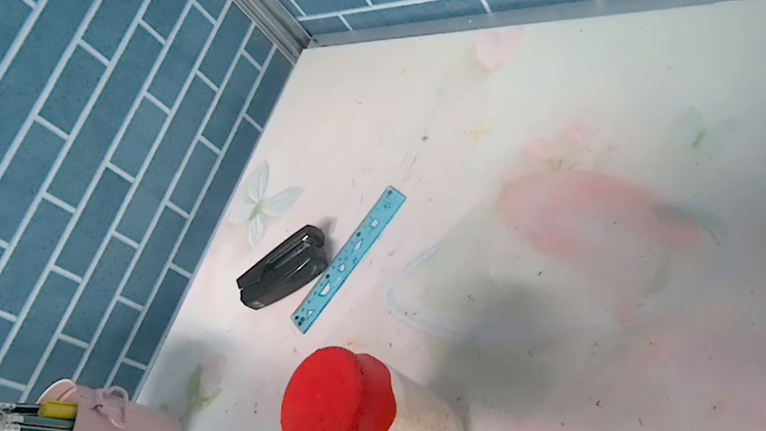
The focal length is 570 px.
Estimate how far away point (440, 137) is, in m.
0.571
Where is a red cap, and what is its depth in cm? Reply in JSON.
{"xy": [340, 390], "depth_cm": 34.1}
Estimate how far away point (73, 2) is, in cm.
60.8
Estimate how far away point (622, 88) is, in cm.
47.8
